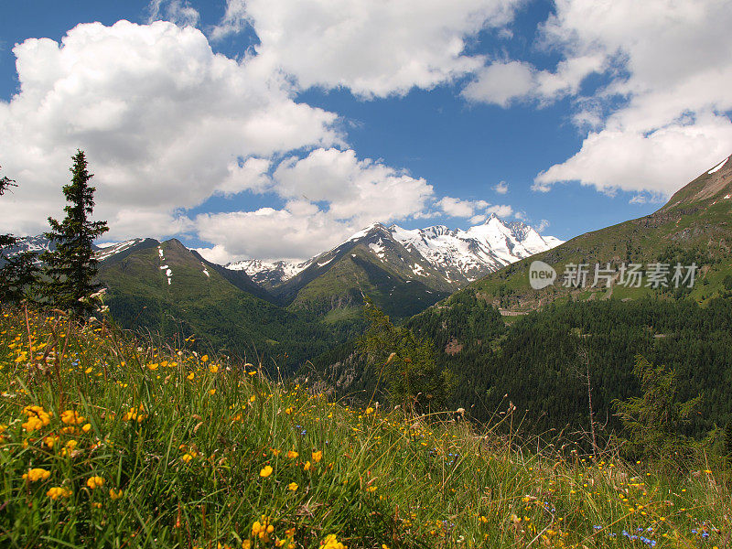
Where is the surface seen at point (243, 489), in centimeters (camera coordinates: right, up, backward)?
(-83, -146, -238)

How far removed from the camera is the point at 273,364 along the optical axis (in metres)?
5.91

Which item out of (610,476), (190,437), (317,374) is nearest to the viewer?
(190,437)

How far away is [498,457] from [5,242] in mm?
33761

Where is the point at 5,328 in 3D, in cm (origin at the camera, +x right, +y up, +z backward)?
(-710, -107, -691)

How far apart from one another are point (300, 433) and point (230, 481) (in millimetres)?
1032

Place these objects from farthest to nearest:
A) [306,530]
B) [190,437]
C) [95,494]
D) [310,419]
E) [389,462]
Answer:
1. [310,419]
2. [389,462]
3. [190,437]
4. [306,530]
5. [95,494]

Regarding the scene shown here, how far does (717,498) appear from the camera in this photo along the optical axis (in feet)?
16.0

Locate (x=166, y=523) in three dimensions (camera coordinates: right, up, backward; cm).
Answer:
(-118, -148, -208)

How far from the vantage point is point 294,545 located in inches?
77.5

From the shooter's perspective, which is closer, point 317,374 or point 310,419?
point 310,419

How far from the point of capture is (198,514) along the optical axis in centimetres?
202

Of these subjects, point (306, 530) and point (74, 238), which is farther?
point (74, 238)

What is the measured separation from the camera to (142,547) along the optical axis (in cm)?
176

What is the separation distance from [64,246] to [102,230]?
9.41ft

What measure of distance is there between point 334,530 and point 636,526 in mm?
3786

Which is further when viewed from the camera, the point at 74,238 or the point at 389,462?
the point at 74,238

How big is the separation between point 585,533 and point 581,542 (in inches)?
23.1

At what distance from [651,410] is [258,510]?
124ft

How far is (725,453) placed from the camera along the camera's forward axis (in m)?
27.9

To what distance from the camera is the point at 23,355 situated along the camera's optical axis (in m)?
3.85

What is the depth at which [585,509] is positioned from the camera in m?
4.27

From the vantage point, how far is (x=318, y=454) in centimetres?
244
